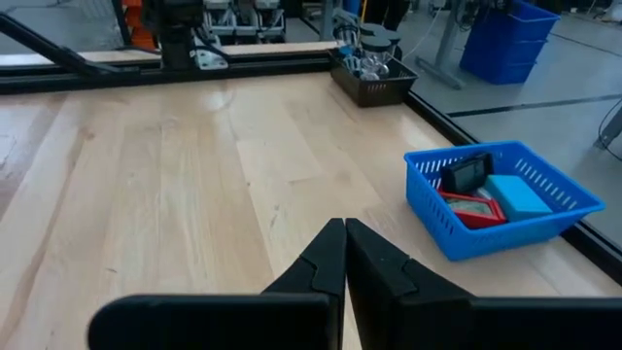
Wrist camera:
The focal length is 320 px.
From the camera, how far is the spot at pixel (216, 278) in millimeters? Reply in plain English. Looks like 268 millimeters.
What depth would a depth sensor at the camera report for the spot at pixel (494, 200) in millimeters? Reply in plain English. 315 millimeters from the camera.
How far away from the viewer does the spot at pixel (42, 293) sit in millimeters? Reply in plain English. Around 247 millimeters.
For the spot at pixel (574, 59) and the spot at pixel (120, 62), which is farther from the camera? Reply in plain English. I think the spot at pixel (574, 59).
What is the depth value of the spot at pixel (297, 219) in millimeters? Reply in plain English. Depth: 326 millimeters.
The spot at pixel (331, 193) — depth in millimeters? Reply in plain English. It's about 360 millimeters away.
